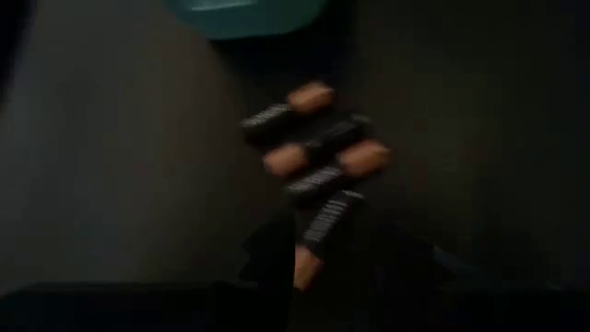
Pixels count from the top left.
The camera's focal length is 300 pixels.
The surface at [389, 260] lies at a distance from the surface at [473, 238] of about 7.4 centimetres.
A straight line from the surface at [91, 97] to the surface at [191, 142] would be 10.0 centimetres long.
Of the surface at [191, 142] and the surface at [473, 238], the one with the larger depth is the surface at [191, 142].
Relative to the camera, the surface at [230, 24] sits at a depth of 15.7 centimetres.
The surface at [122, 87] sits 21.0 centimetres from the camera.
As far as I can tell, the surface at [91, 97] is 21.8 centimetres from the camera.
A string stretched from the surface at [312, 98] to the surface at [230, 24] would measure 5.9 centimetres.
